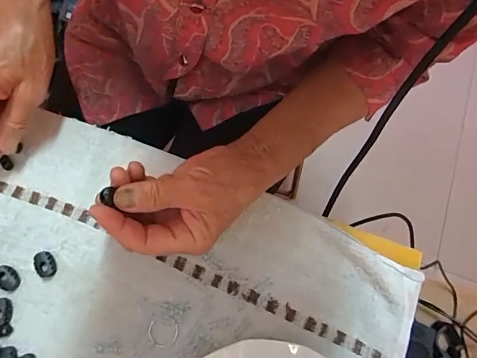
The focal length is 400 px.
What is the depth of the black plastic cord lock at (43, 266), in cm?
35.3
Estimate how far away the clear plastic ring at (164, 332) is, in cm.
33.9
